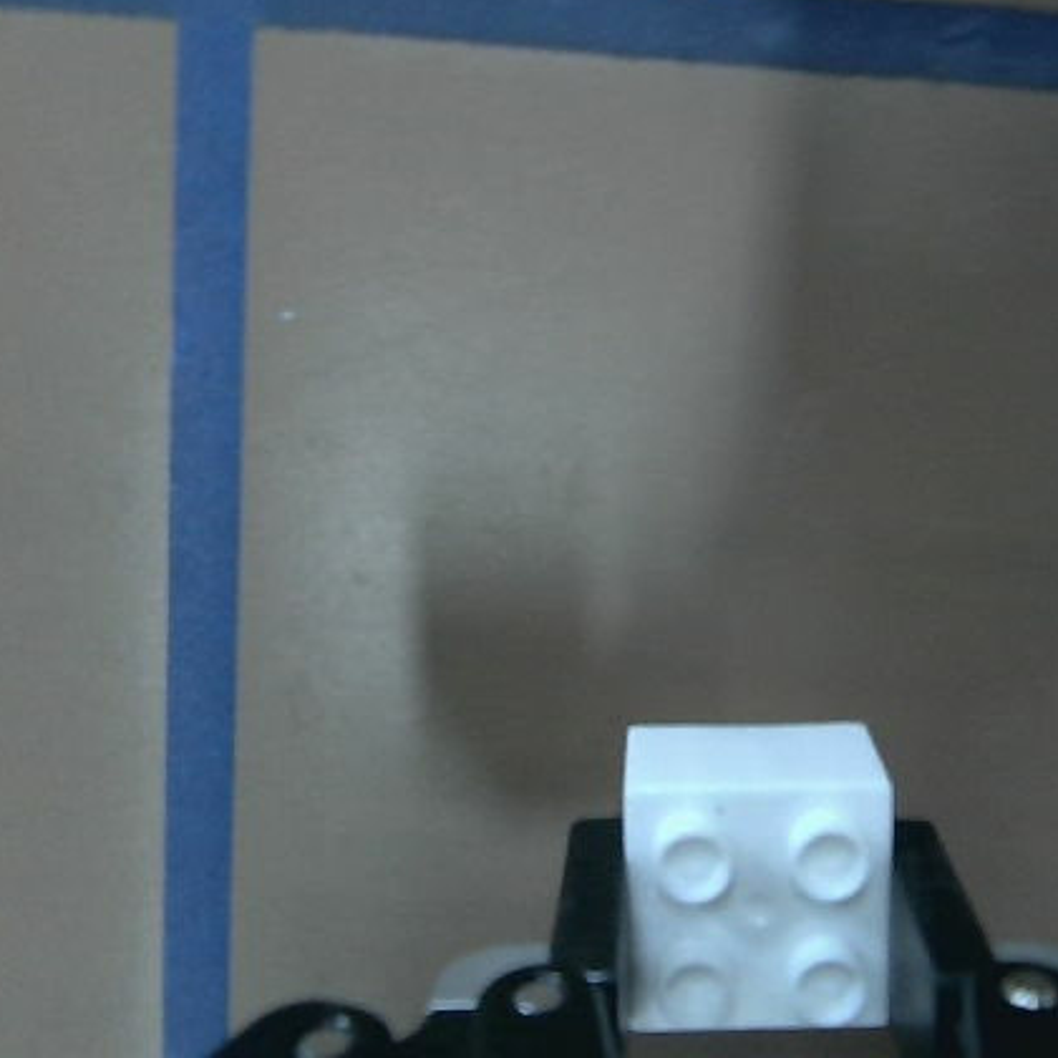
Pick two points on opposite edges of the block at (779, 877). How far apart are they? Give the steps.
Actual size: about 3.0 cm
Edges: (628, 877), (890, 877)
Apparent size = 890 - 628 = 262 px
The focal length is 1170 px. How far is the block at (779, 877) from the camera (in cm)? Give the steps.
Distance = focal length * actual size / apparent size = 1170 * 3.0 / 262 = 13.4 cm
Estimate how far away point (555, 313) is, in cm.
16.3
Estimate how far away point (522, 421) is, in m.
0.165
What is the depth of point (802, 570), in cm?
16.9
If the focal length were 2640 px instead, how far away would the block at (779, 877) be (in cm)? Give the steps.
Distance = focal length * actual size / apparent size = 2640 * 3.0 / 262 = 30.2 cm
